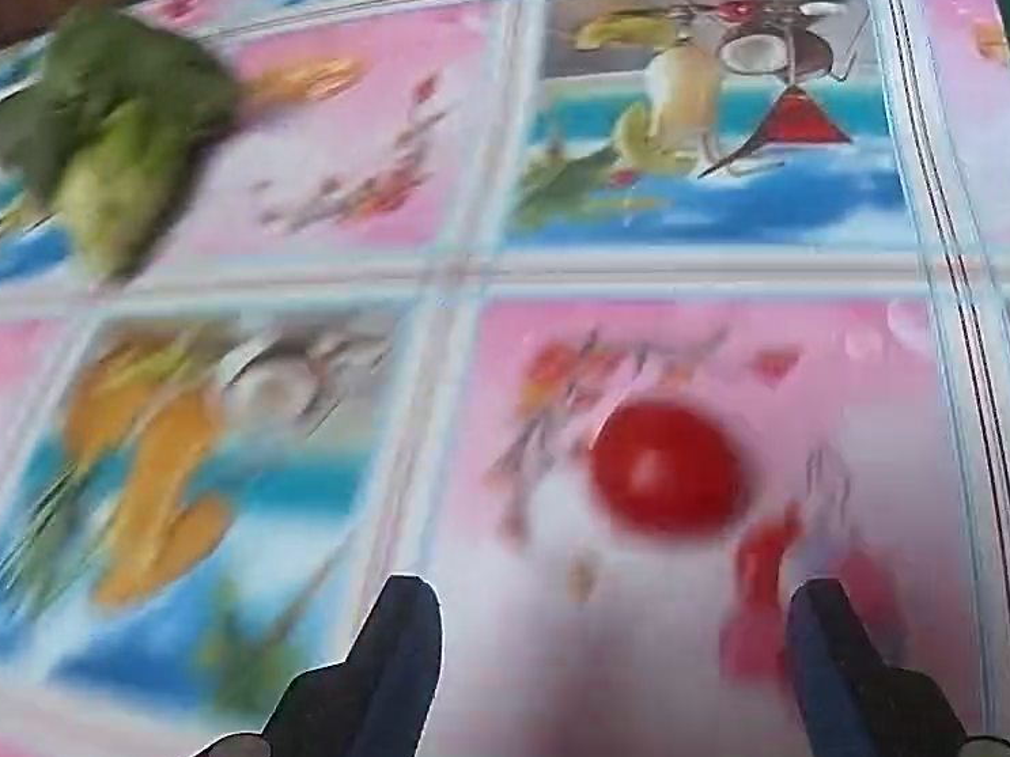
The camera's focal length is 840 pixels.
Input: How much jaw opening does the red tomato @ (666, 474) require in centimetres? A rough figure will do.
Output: 3 cm
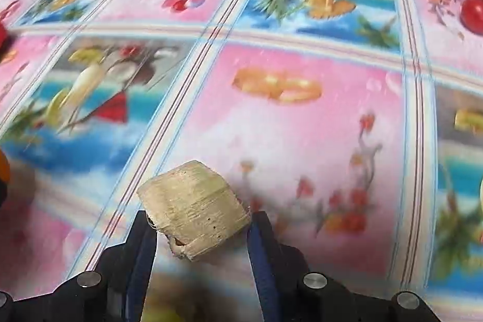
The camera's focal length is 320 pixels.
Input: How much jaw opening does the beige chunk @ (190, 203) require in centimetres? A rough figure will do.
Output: 3 cm
